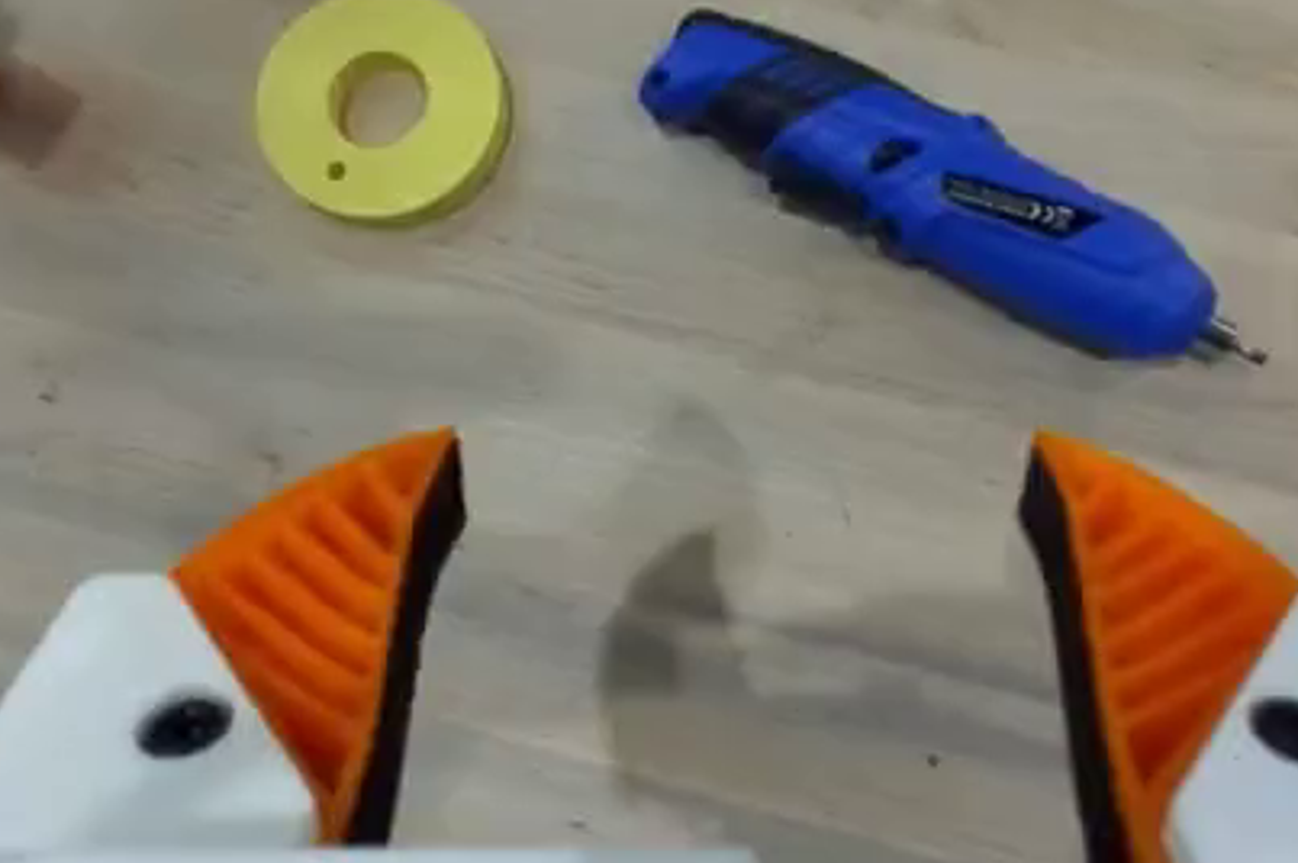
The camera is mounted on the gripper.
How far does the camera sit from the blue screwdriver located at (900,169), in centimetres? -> Roughly 39.0cm
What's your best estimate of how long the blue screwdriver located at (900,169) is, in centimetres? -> Roughly 22.5cm
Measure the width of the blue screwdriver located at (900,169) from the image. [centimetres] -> Roughly 5.0cm
